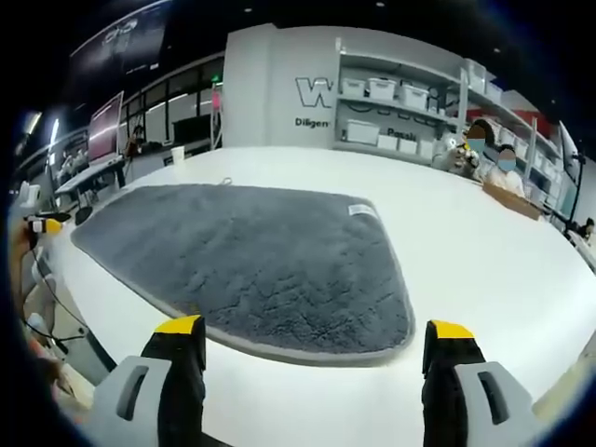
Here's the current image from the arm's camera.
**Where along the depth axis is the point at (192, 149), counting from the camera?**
2.23 meters

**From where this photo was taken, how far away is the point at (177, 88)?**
2.57 meters

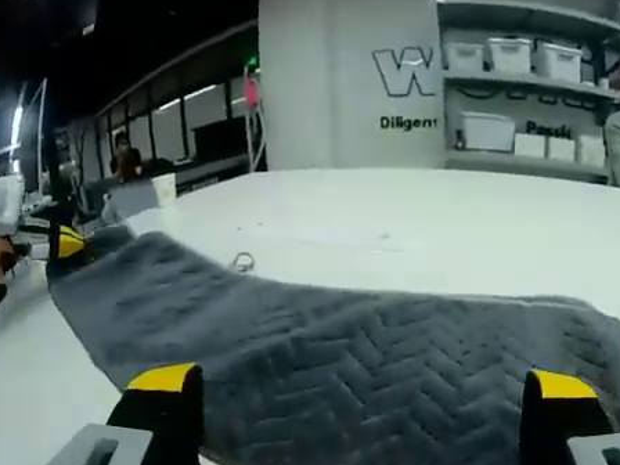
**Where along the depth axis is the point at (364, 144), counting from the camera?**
2.56 meters

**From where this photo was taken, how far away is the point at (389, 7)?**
1.98 meters

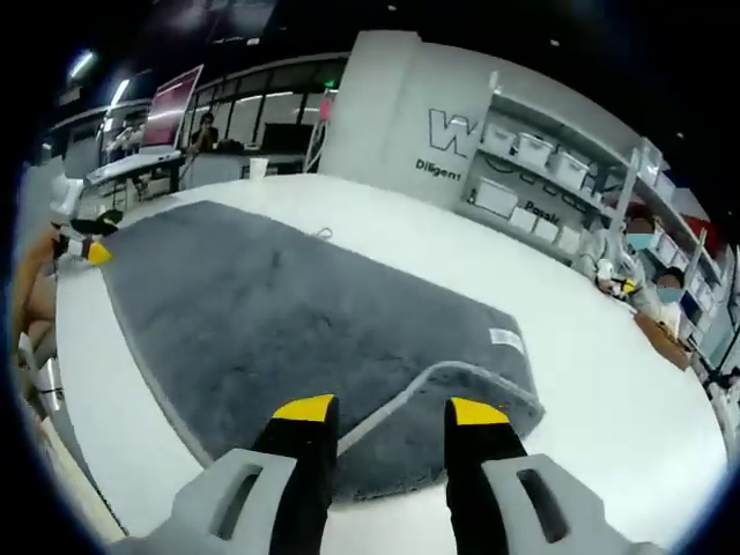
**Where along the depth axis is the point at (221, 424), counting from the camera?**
0.12 meters

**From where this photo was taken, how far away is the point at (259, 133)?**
3.23 meters

